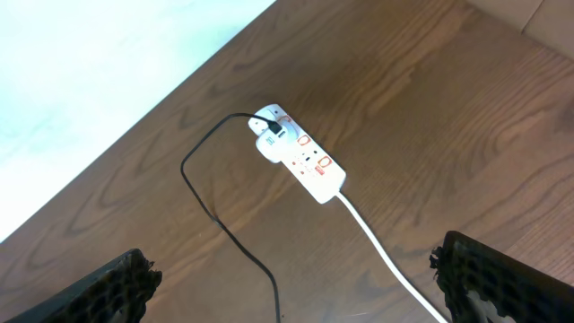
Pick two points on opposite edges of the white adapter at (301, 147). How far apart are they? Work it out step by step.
Actual size ≈ 6.3 cm
Opposite edges: (285, 164), (311, 138)
Size in pixels = √((311 − 285)² + (164 − 138)²) = 37 px
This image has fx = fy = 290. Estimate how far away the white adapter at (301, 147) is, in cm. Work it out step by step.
Depth = focal length × actual size / size in pixels = 290 × 6.3 / 37 = 49.4 cm
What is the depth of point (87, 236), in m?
0.597
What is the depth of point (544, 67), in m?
0.456
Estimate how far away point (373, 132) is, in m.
0.501
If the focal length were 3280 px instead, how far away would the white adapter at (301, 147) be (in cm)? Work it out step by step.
Depth = focal length × actual size / size in pixels = 3280 × 6.3 / 37 = 558.5 cm
